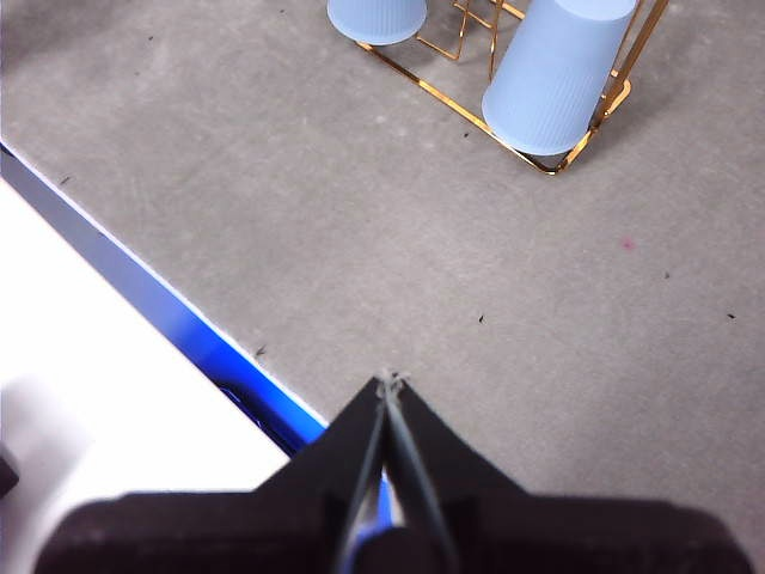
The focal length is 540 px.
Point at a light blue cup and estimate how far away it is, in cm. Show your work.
Pixel: (543, 95)
Edges: (509, 48), (603, 85)
Apparent span = √((603 − 509)² + (85 − 48)²) = 101 px
Real span ≈ 6.7 cm
Distance from the camera = focal length × real span / apparent span = 540 × 6.7 / 101 = 35.8 cm
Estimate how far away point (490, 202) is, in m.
0.430
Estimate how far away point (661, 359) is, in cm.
38.5
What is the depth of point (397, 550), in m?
0.073
